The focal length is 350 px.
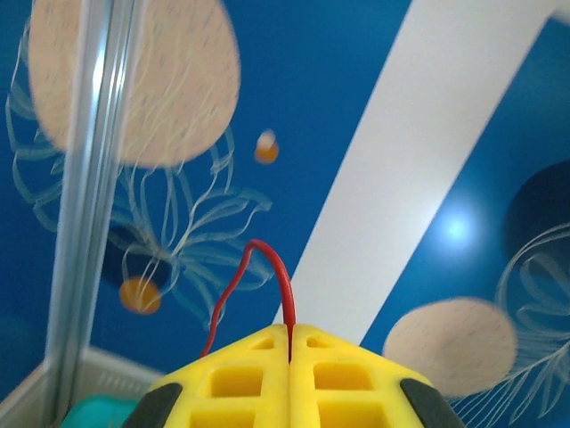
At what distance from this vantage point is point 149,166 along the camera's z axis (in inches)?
16.61

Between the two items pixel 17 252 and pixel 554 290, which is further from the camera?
pixel 554 290

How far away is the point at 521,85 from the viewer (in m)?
0.35

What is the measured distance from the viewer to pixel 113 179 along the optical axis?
0.43 metres

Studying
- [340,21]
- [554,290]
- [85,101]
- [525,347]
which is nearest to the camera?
[340,21]

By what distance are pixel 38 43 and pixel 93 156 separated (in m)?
0.13

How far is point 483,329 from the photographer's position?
453 millimetres

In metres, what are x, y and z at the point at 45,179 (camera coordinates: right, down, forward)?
(-0.251, -0.035, 0.364)

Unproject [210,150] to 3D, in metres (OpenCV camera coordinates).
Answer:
(-0.087, -0.073, 0.406)

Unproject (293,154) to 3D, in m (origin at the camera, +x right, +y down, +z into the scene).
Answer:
(0.009, -0.067, 0.398)

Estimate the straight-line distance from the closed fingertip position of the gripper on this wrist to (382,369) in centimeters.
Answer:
3.1

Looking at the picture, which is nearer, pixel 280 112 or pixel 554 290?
pixel 280 112

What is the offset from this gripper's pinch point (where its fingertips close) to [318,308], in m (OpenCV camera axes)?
(0.042, 0.092, 0.376)

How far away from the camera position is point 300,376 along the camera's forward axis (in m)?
0.07

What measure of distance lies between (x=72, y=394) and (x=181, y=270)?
0.32 m

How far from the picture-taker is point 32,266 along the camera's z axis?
1.297ft

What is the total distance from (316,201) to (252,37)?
0.19 meters

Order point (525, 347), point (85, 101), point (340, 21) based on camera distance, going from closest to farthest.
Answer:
1. point (340, 21)
2. point (85, 101)
3. point (525, 347)

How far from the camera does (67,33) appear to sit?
1.045 ft

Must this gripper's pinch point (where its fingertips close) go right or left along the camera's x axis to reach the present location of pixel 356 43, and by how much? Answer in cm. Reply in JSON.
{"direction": "right", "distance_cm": 7.0}

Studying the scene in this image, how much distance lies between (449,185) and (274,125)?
206 mm

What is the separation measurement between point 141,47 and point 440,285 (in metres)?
0.45

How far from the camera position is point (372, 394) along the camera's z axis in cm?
6.2

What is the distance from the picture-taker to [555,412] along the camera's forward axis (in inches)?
19.26

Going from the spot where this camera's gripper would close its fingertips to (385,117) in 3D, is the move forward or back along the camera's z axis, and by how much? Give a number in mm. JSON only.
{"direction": "forward", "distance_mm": 279}

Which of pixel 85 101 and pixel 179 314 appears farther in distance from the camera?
pixel 179 314

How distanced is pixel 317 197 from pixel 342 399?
1.174 ft
